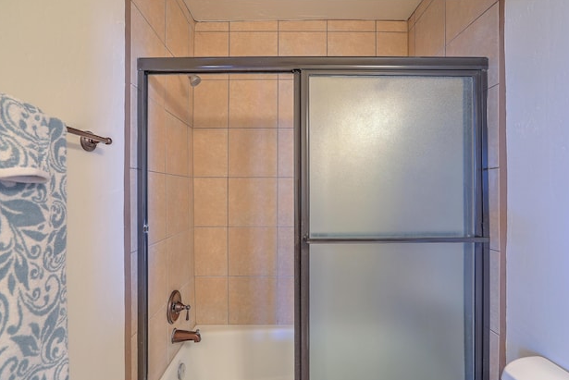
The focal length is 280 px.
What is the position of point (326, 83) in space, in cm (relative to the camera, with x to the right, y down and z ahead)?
(15, -37, 98)

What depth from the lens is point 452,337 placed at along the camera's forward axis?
99 centimetres

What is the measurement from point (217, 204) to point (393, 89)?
1.18 meters

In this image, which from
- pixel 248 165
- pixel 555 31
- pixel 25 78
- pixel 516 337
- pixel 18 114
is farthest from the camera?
pixel 248 165

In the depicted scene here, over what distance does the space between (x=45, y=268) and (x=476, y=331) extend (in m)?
1.24

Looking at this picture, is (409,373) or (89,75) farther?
(409,373)

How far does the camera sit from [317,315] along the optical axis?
969mm

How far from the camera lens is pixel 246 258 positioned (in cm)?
174

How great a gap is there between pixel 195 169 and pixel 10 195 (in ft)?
4.26

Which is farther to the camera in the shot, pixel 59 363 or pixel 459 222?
pixel 459 222

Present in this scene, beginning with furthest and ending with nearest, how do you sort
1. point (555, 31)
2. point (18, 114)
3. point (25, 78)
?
point (555, 31), point (25, 78), point (18, 114)

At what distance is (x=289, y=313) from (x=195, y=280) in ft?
2.04

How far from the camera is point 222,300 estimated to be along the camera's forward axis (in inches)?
68.3

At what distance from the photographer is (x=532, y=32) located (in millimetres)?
803

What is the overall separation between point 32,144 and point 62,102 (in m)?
0.28

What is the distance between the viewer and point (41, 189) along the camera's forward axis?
1.57ft

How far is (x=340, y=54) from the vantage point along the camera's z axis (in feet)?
5.55

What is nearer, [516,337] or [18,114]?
[18,114]

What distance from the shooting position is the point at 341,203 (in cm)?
97

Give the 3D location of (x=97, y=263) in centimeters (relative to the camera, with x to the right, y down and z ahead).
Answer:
(-54, 21, 80)

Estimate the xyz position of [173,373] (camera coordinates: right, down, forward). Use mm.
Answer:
(-536, 885, 1331)

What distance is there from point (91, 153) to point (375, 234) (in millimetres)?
915

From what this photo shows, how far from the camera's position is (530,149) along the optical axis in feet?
2.68
